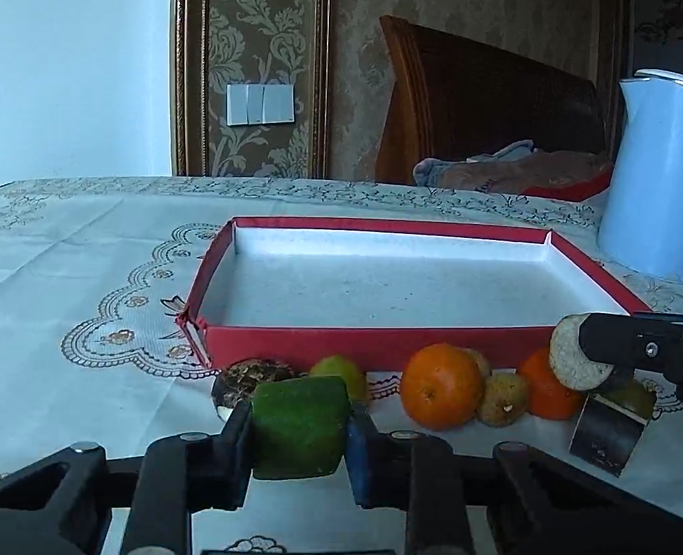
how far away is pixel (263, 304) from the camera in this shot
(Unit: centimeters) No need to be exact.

The depth is 36 cm.

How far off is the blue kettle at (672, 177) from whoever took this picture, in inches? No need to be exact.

Maybe 18 in.

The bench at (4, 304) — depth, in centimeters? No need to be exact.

It's roughly 33 cm from the lens.

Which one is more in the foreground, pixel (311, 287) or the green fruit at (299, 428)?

The nearer one is the green fruit at (299, 428).

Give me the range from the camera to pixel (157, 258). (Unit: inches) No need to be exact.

The camera is 17 in from pixel (157, 258).

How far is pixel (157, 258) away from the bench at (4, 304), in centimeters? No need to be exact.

Roughly 15 cm in a straight line.

